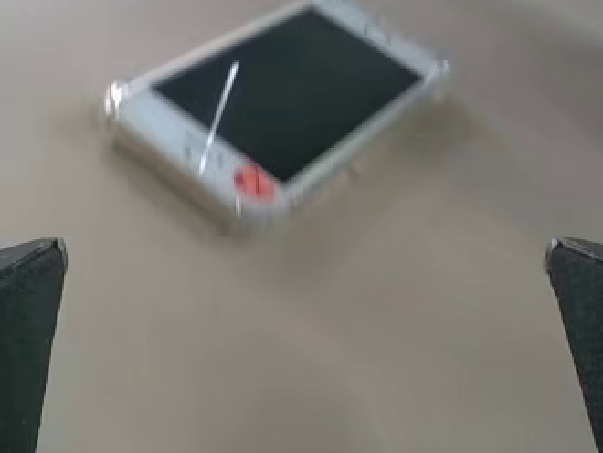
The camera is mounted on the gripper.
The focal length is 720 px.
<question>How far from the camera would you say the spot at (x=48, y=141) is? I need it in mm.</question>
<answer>182 mm, roughly.</answer>
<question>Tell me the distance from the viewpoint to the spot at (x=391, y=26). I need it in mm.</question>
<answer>It's about 274 mm away.</answer>
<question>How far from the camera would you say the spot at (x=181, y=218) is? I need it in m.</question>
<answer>Depth: 0.176 m.</answer>
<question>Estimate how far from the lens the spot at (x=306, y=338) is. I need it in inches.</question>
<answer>The depth is 6.3 in.</answer>
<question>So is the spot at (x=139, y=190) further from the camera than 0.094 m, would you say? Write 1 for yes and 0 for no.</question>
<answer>1</answer>
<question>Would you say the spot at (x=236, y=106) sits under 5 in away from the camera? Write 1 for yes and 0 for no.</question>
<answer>0</answer>
